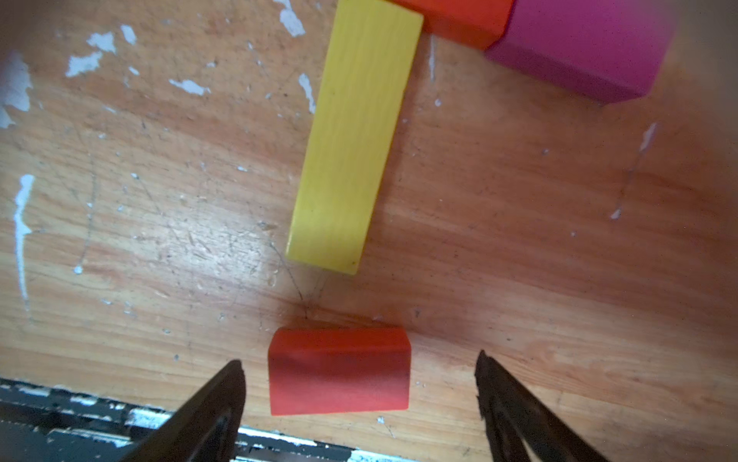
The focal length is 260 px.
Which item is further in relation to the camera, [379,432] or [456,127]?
[379,432]

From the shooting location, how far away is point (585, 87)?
0.336 feet

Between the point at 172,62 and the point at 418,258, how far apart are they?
0.12m

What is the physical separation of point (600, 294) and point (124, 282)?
0.22m

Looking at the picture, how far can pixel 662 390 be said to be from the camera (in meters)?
0.14

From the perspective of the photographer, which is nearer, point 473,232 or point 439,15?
point 439,15

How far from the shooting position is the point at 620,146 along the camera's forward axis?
0.12m

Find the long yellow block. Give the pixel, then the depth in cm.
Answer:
[351, 140], 9.2 cm

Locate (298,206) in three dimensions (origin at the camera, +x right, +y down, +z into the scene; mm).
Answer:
(-23, -7, 95)

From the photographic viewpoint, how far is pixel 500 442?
8.2 cm

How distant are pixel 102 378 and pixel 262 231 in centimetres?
9.9

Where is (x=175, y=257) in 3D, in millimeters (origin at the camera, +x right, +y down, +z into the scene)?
(-79, 13, 110)

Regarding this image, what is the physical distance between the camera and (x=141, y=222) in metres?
0.11

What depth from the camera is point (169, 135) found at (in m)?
0.10

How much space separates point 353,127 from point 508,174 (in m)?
0.07

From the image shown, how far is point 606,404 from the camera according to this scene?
142mm

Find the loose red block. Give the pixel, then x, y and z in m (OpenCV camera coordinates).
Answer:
(339, 371), at (-0.009, 0.058, 0.110)

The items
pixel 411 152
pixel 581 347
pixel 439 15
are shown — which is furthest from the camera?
pixel 581 347

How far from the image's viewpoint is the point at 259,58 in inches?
3.86
